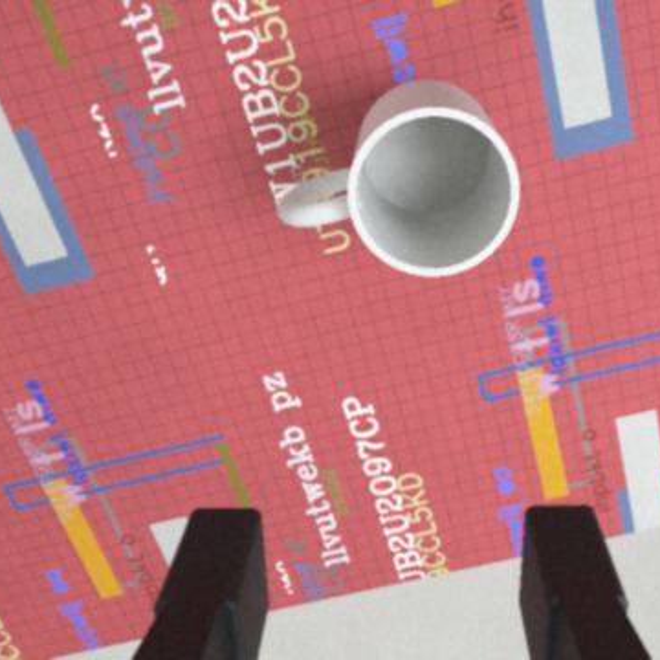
please estimate depth for the mug at pixel (420, 182)
Roughly is fine. Answer: 41 centimeters
hand lined up w/ the mug at pixel (420, 182) to within 3 centimeters? True or false? Answer: True
What's the horizontal offset of the spot at pixel (88, 292) from the tool tip in this view? Roughly is fine. Answer: Left: 17 centimeters
Do you know how far the fingertips are from the spot at pixel (270, 462)? Roughly is fine. Answer: 38 centimeters
